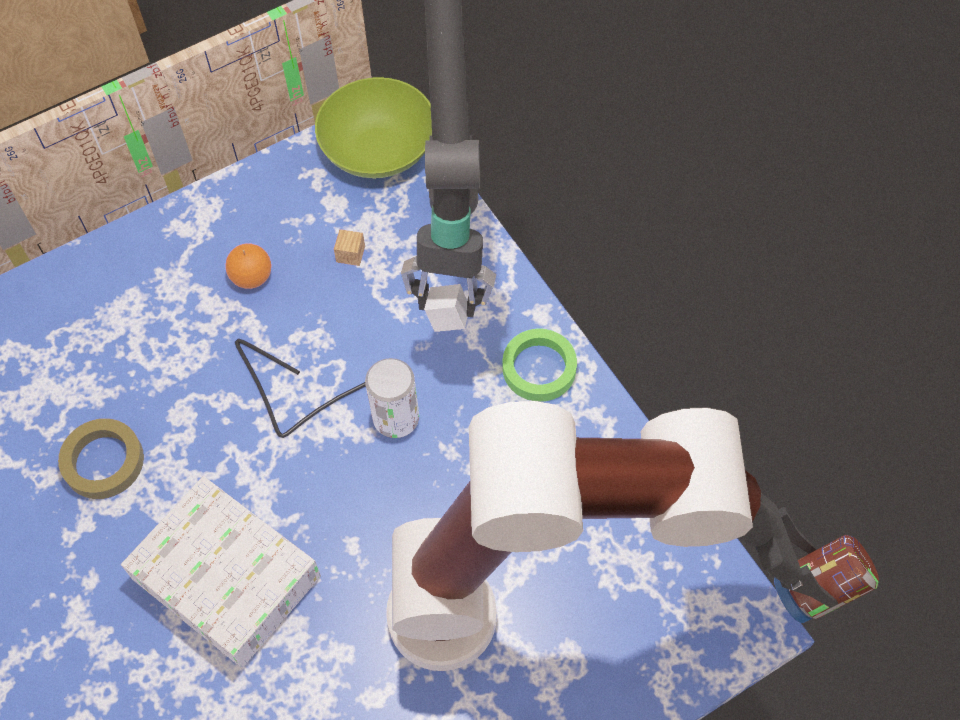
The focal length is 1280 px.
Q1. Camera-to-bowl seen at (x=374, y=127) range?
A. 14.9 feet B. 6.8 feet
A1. B. 6.8 feet

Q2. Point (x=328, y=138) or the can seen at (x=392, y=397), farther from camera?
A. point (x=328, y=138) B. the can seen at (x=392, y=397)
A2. A. point (x=328, y=138)

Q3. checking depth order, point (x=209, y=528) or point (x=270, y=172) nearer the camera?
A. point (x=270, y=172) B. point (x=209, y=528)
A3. B. point (x=209, y=528)

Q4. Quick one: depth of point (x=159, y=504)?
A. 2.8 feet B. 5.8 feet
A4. B. 5.8 feet

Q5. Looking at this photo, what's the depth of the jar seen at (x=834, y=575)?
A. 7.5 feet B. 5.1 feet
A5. B. 5.1 feet

